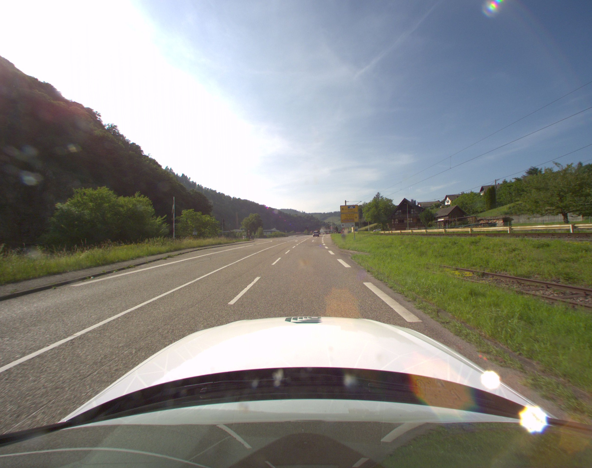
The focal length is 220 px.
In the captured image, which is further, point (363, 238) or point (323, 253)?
point (363, 238)

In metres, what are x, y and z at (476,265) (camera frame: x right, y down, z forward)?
(7.06, 1.29, 8.90)

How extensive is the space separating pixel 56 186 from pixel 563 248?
3750 inches

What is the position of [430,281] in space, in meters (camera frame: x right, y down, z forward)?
(3.19, 1.18, 5.42)

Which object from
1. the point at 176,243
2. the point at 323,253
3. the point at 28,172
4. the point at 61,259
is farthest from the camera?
the point at 28,172

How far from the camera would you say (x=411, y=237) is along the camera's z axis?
53.0ft

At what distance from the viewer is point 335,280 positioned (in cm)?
682

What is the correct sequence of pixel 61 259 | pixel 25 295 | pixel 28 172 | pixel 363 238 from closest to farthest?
1. pixel 25 295
2. pixel 61 259
3. pixel 363 238
4. pixel 28 172

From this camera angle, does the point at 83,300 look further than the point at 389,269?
No

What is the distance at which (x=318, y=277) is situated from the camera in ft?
23.6

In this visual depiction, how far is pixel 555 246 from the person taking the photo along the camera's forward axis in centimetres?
786

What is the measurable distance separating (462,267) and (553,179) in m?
25.1

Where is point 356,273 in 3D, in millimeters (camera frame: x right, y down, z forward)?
(1978, 1421, 7788)

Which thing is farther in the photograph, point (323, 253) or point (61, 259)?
point (323, 253)

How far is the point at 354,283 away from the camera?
6290 mm

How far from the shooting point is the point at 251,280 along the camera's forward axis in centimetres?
682

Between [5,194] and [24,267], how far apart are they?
83.4m

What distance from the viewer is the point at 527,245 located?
864 cm

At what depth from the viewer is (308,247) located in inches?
833

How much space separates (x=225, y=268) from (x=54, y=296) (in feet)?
15.6

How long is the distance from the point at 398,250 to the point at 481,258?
191 inches

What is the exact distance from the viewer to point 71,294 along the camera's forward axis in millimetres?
5248

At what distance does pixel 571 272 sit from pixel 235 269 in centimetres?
1060
